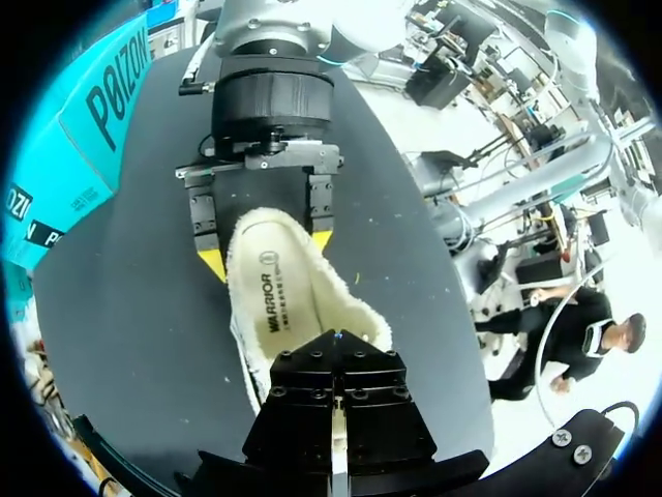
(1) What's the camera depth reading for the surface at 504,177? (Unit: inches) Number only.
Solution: 74.5
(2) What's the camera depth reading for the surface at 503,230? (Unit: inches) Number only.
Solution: 63.6
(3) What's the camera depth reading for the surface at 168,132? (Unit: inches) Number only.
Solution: 7.7
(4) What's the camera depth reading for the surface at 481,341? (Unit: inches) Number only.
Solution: 46.7
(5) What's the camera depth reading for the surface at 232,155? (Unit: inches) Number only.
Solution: 5.4
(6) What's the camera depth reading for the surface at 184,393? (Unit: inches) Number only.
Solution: 5.9
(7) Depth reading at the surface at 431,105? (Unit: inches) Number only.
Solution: 64.4
